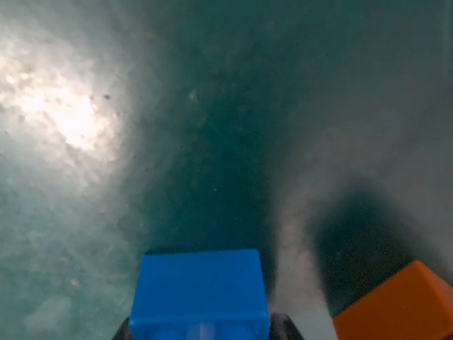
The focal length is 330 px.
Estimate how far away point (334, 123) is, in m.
0.076
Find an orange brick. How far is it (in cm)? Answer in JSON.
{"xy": [413, 312], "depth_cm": 8.7}
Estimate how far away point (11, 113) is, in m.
0.075
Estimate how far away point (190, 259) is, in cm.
9.1
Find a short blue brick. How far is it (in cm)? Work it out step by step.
Position in the image: (201, 310)
Endpoints: (133, 339), (268, 332)
Size in the image = √((268 − 133)² + (339 − 332)²) = 135 px
Physical size ≈ 3.2 cm
Distance from the camera = focal length × physical size ÷ size in the image = 330 × 3.2 ÷ 135 = 7.8 cm
